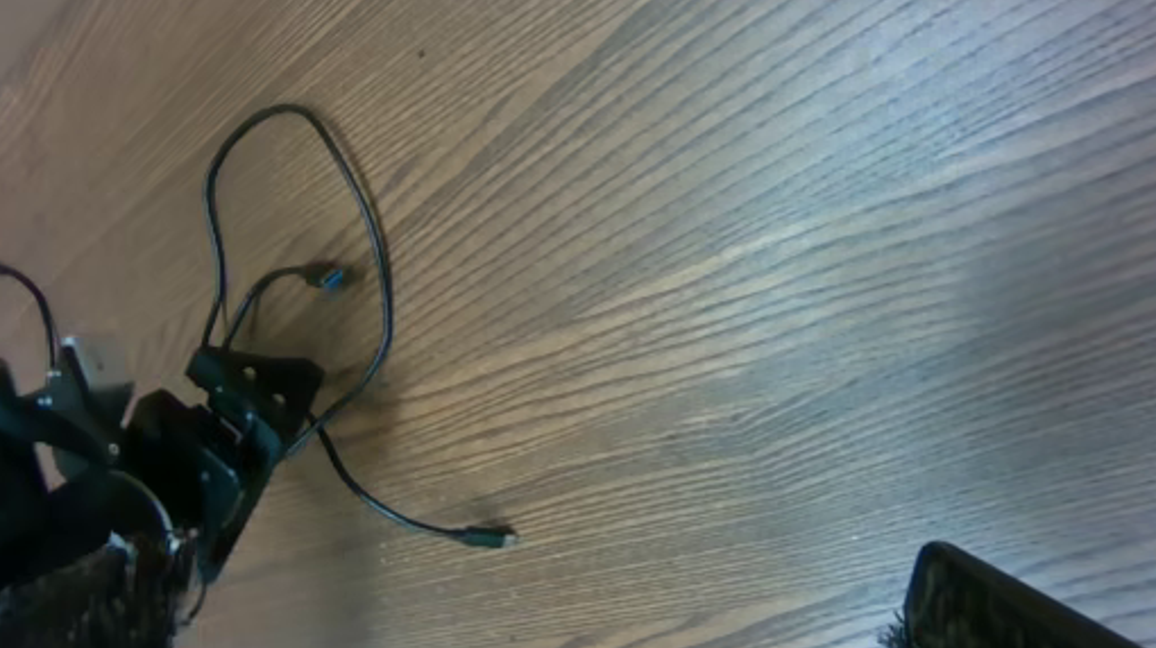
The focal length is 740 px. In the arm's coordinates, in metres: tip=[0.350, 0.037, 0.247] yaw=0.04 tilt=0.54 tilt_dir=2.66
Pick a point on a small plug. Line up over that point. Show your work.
Small plug: pixel (486, 538)
Where the gripper would land: (827, 302)
Gap right in the picture ≈ -0.177 m
Gap up in the picture ≈ -0.154 m
Picture right, in the arm's axes = (cos(yaw), sin(yaw)) = (cos(0.04), sin(0.04)) = (0.999, 0.040)
Picture up, in the arm's axes = (-sin(yaw), cos(yaw)) = (-0.040, 0.999)
Move = gap right × picture right + gap up × picture up = -0.177 × (0.999, 0.040) + (-0.154) × (-0.040, 0.999) = (-0.171, -0.161) m
Target = tip + move = (0.350, 0.037) + (-0.171, -0.161) = (0.179, -0.124) m
Length of the move = √((-0.171)² + (-0.161)²) = 0.235 m
Lined up to begin with (within 0.02 m)? 0.235 ≥ 0.02, so no
